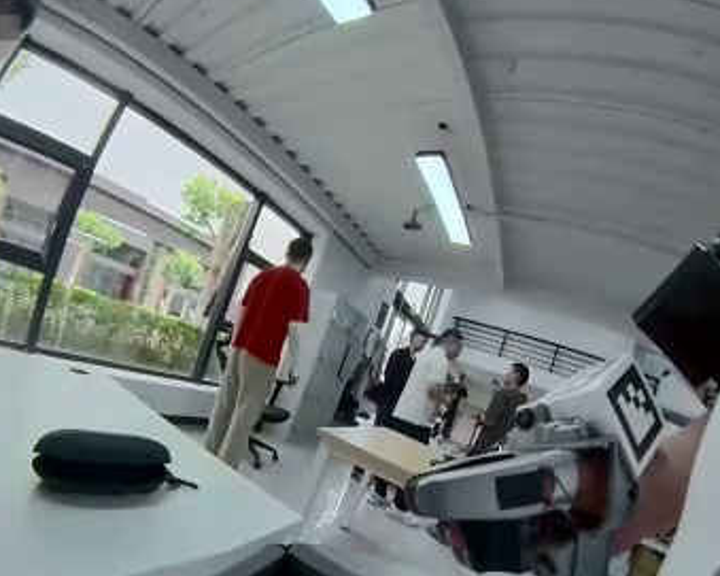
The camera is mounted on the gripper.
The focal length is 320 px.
real distance the surface at <270, 213> to the surface at <115, 413> - 331 cm
the surface at <7, 298>-to-surface at <109, 154> depth gap - 62 cm
sensor-to-surface at <128, 483> distance - 24 cm
depth at the surface at <425, 285> - 470 cm
farther from lens, the surface at <551, 262> or the surface at <115, 413> - the surface at <551, 262>
the surface at <270, 213> depth estimate - 354 cm
dist the surface at <551, 262> to the surface at <7, 298> - 487 cm
